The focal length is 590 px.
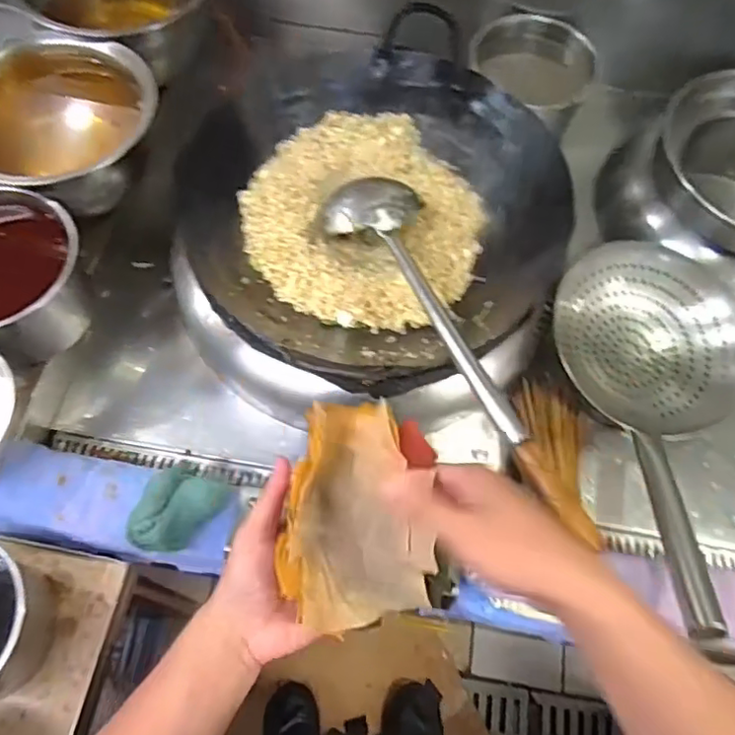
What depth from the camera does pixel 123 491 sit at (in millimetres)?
662

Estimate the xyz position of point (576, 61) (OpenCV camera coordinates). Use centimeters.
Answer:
(32.1, -47.0, 92.1)

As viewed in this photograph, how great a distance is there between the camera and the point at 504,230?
702mm

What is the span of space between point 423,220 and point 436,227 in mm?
18

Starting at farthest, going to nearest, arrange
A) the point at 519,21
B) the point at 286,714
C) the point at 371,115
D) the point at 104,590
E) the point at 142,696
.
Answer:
the point at 286,714 → the point at 519,21 → the point at 371,115 → the point at 104,590 → the point at 142,696

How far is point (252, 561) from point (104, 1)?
92.4 cm

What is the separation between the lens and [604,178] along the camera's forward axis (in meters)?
0.940

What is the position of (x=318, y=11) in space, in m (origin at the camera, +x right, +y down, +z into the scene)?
(-0.094, -0.669, 1.111)

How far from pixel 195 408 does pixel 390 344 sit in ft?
0.958

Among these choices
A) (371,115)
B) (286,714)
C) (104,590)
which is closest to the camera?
(104,590)

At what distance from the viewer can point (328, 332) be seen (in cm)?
70.0

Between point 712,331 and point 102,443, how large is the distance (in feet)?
2.645

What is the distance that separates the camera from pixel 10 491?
658 mm

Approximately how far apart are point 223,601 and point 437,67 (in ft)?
2.196

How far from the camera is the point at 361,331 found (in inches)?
27.39

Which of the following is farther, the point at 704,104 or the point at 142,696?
the point at 704,104

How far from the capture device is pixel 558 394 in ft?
2.511

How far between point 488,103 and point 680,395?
44.3 cm

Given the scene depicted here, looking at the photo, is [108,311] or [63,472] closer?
[63,472]

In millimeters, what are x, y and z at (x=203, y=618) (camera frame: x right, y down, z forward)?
(-112, 171, 402)

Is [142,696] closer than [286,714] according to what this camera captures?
Yes

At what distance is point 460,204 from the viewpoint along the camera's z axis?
758mm

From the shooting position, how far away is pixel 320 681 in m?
1.249
